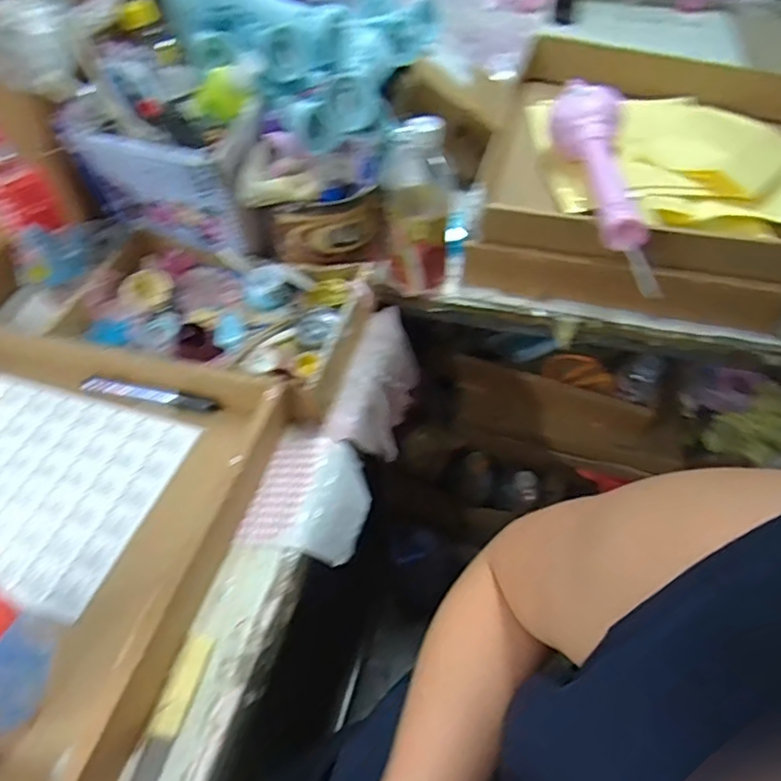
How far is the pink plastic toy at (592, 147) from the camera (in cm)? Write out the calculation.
Edge pixels: (603, 85), (646, 297)
Actual size ≈ 24.1 cm
Size in the image = sqrt((646 - 603)^2 + (297 - 85)^2) = 216 px
Focal length ≈ 600 px
Depth = focal length * actual size / size in the image = 600 * 24.1 / 216 = 66.9 cm
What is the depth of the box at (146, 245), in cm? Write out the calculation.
Edge pixels: (75, 293), (338, 382)
Actual size ≈ 29.5 cm
Size in the image = sqrt((338 - 75)^2 + (382 - 293)^2) = 278 px
Depth = focal length * actual size / size in the image = 600 * 29.5 / 278 = 63.7 cm
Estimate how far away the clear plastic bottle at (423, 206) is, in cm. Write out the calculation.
Edge pixels: (413, 117), (428, 292)
Actual size ≈ 19.3 cm
Size in the image = sqrt((428 - 413)^2 + (292 - 117)^2) = 176 px
Depth = focal length * actual size / size in the image = 600 * 19.3 / 176 = 65.8 cm
